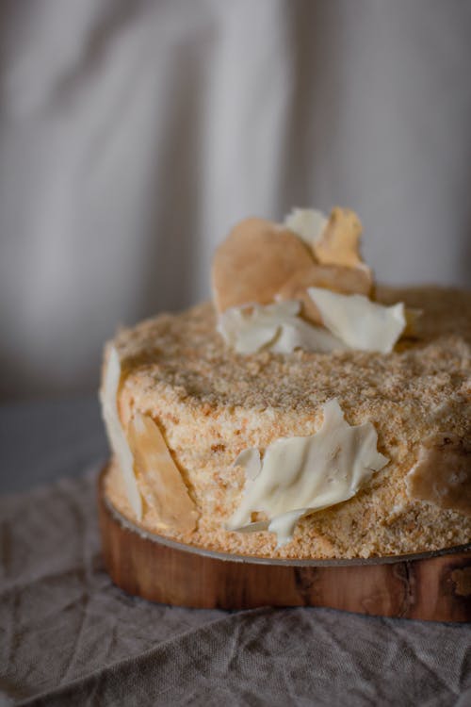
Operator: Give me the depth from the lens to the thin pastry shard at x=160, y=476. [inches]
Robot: 19.1
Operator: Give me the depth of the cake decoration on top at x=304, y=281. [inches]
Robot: 21.8
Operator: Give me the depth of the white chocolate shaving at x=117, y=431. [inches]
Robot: 19.9
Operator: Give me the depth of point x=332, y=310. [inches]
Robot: 21.0
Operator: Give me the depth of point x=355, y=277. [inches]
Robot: 21.6
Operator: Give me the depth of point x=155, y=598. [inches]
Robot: 20.0
